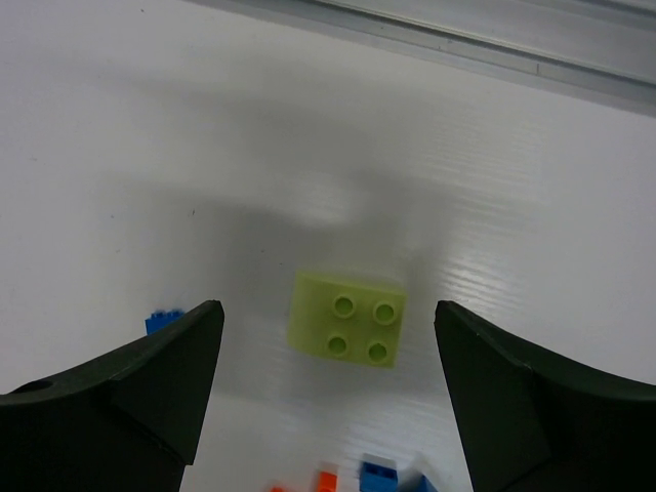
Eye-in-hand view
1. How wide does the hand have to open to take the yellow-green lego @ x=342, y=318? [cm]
Something like 3.2 cm.
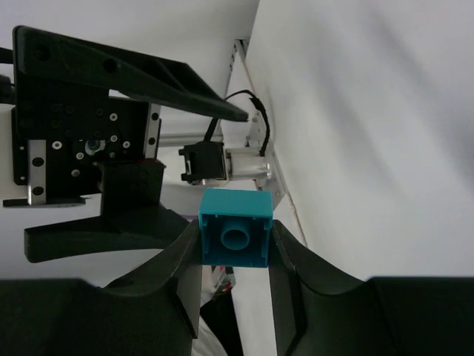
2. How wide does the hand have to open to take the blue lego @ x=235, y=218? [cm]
Something like 3.1 cm.
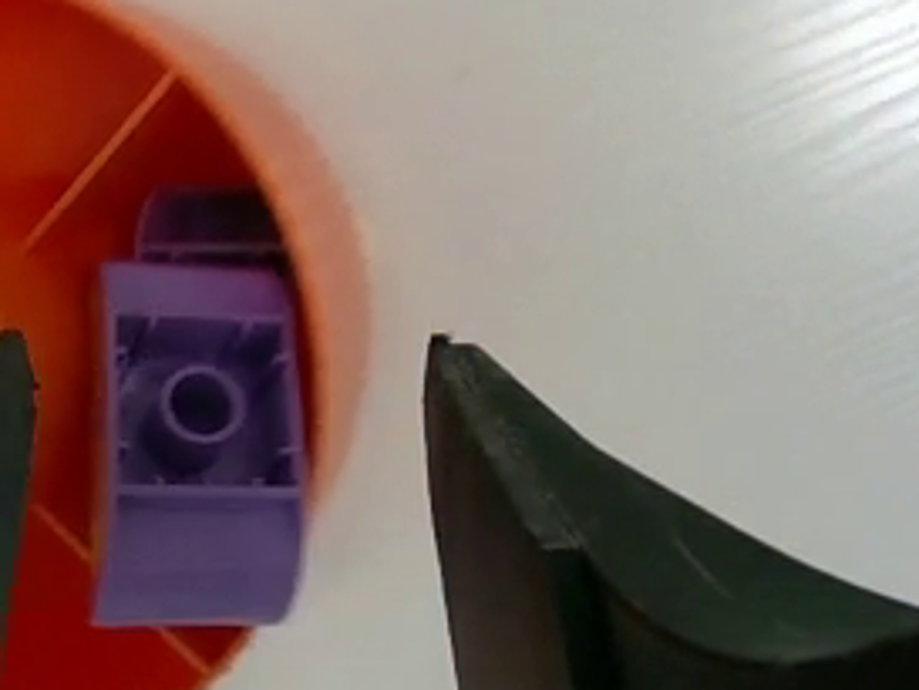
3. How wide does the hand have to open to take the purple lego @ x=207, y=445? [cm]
Something like 3.1 cm.
